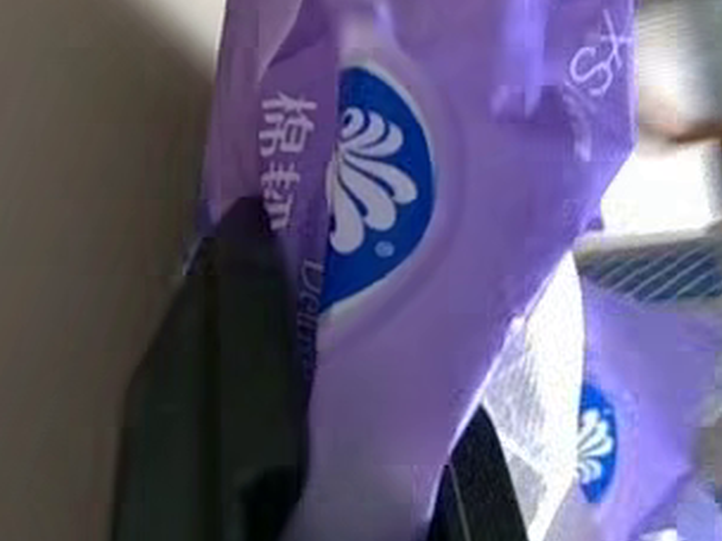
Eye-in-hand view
Pixel (205, 440) is how far from the camera in mm? Roughly is fine. Answer in a sentence.
That's 68 millimeters.

Quick one: depth of pixel (343, 202) in mm? Roughly is fine. Answer in a sentence.
That's 74 millimeters.

I want to know how far pixel (343, 202) is from pixel (457, 155). (in mm) Roughly is fine. Answer in a sentence.
The distance is about 10 millimeters.

Depth reading at pixel (457, 155) in mm? Roughly is fine. Tell me briefly.
Roughly 75 millimeters from the viewpoint.

Find the distance between pixel (347, 418) and the camera. (in mm) Roughly is fine. Tell me briefly.
Estimated at 73 millimeters.

What distance is pixel (257, 471) from the camera at in mm? Roughly is fine. Answer in a sentence.
It's about 67 millimeters away.

Pixel (131, 525) is how far from the camera in mm? Roughly is fine. Tell me briefly.
Estimated at 66 millimeters.

I'd like the distance from the camera to pixel (359, 447). (in mm) Roughly is fine. Answer in a sentence.
It's about 73 millimeters away.

